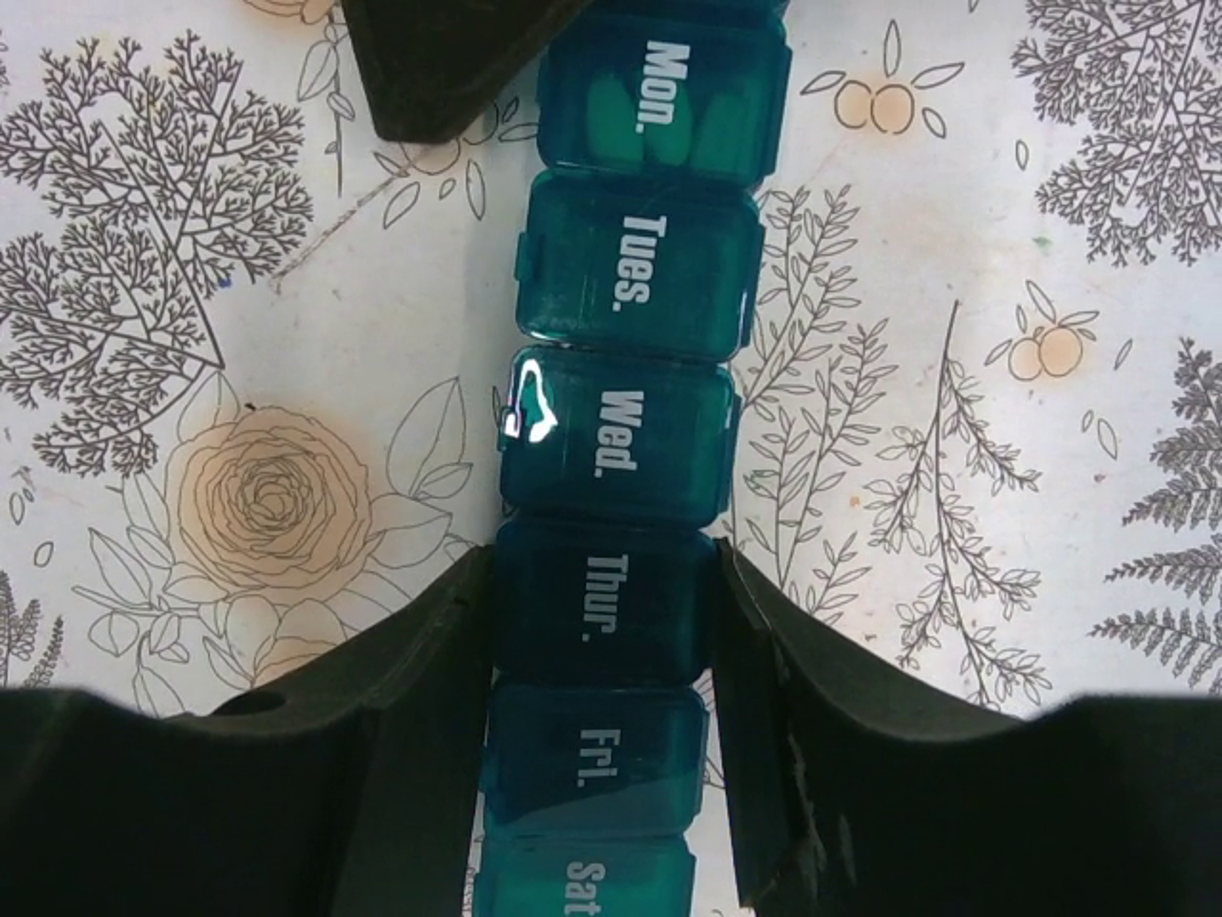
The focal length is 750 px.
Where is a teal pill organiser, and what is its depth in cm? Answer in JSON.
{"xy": [631, 266], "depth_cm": 12.4}
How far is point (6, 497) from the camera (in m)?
0.145
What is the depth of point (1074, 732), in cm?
3.7
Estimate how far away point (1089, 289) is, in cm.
15.4
